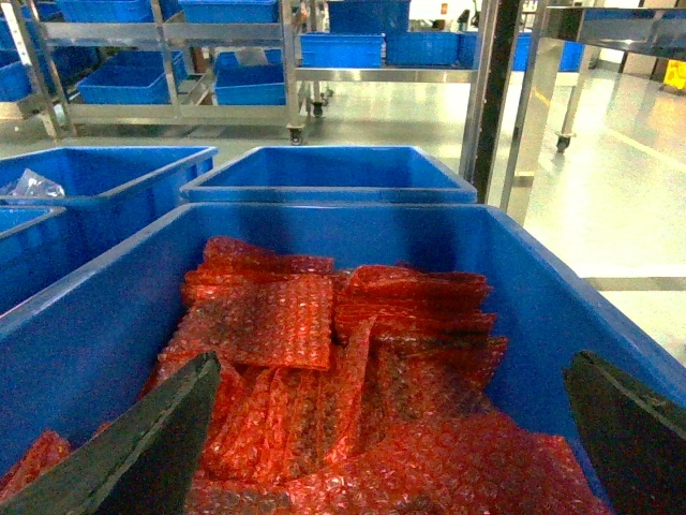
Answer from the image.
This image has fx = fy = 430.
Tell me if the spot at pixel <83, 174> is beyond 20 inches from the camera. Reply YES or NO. YES
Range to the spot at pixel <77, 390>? Estimated at 10.7 inches.
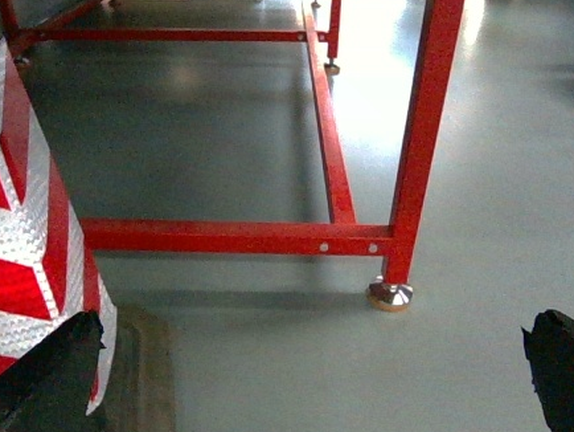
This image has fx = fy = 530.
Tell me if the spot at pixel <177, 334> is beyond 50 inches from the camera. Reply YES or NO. NO
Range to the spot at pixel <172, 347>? Estimated at 33.4 inches.
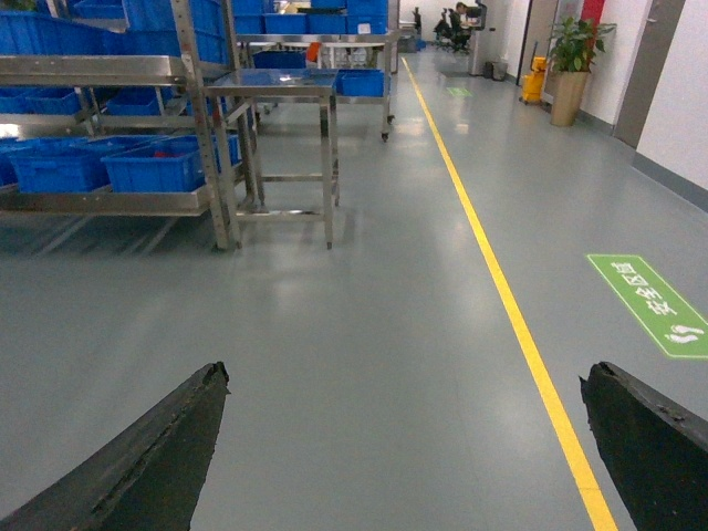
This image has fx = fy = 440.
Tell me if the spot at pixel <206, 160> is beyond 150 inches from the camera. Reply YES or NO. NO
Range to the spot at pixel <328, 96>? Estimated at 73.6 inches.
